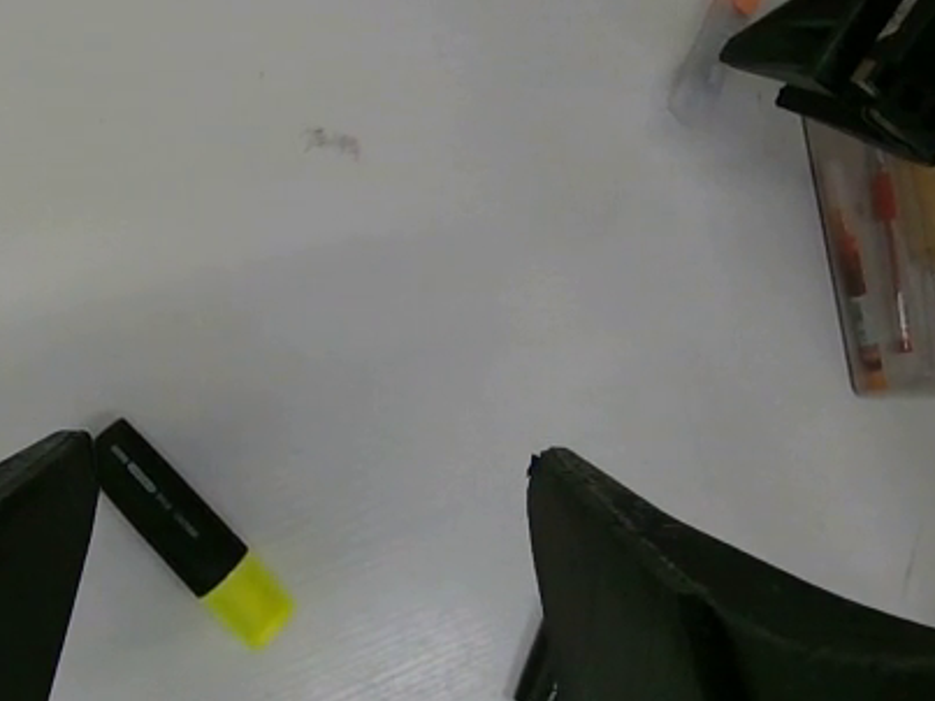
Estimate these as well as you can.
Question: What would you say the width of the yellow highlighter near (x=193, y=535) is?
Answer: That'd be about 0.026 meters.

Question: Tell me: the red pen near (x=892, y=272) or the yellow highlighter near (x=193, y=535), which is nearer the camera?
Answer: The yellow highlighter, by the look of it.

